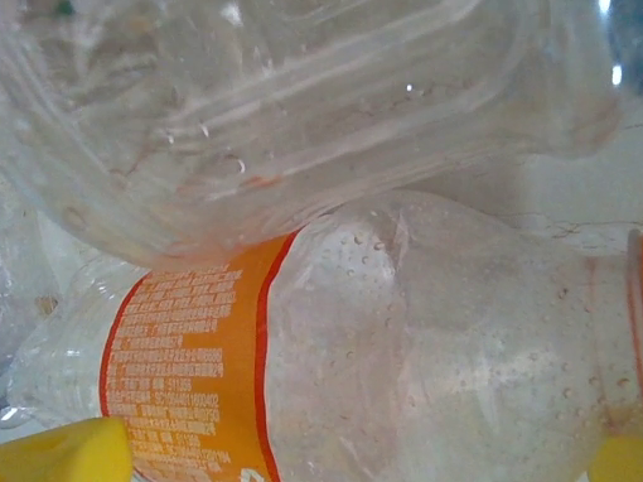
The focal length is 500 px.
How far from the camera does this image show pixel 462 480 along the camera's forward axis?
0.078 metres

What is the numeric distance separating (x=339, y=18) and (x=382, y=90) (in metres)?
0.019

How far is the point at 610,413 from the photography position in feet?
0.228

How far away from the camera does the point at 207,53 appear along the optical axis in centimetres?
13.5

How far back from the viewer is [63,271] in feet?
0.640

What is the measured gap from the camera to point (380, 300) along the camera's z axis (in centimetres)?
8.7

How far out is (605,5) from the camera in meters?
0.087

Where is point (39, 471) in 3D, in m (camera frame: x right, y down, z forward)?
(-0.040, 0.033, 0.071)

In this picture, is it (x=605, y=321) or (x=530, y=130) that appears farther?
(x=530, y=130)

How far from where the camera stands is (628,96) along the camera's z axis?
0.089 metres

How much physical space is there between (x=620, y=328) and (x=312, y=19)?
0.304ft

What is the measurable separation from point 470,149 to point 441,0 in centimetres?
3.1

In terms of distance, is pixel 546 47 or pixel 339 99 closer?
pixel 546 47

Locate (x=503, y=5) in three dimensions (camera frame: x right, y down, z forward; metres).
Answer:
(0.036, -0.046, 0.096)

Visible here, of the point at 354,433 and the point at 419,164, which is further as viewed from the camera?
the point at 419,164

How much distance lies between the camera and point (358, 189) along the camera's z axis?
0.123m

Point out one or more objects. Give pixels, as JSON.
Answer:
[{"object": "orange-labelled bottle", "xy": [367, 379]}]

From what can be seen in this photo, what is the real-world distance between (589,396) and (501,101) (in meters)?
0.060
